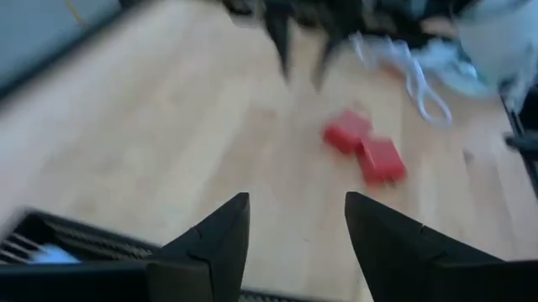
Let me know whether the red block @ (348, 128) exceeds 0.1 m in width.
no
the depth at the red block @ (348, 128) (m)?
0.371 m
